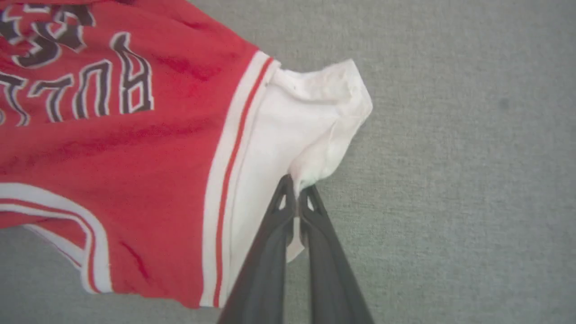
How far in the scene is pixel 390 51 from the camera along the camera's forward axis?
0.502 ft

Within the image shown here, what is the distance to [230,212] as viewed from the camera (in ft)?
0.44

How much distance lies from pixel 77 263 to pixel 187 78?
136 mm

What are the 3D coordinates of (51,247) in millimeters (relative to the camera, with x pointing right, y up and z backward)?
(-156, -56, -138)

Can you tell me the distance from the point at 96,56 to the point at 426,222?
0.25 metres

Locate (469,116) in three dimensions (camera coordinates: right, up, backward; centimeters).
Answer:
(11.9, 3.0, -14.4)

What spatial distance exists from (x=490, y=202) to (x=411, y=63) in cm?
10.3

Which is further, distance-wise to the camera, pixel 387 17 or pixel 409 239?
pixel 387 17

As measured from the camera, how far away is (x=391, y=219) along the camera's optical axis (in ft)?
0.43

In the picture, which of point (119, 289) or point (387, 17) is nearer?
point (119, 289)

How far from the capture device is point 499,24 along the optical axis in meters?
0.16

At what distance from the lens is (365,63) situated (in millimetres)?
151

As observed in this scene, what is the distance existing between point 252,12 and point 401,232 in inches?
7.19

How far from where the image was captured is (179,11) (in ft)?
0.50

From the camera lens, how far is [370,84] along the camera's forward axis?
148mm

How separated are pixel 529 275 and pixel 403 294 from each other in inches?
3.02

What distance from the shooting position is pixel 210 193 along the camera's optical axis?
13.6 centimetres

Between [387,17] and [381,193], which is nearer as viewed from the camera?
[381,193]

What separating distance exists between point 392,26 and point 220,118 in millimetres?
139

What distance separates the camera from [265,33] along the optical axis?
158mm

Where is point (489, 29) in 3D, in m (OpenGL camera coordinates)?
(0.149, 0.099, -0.157)
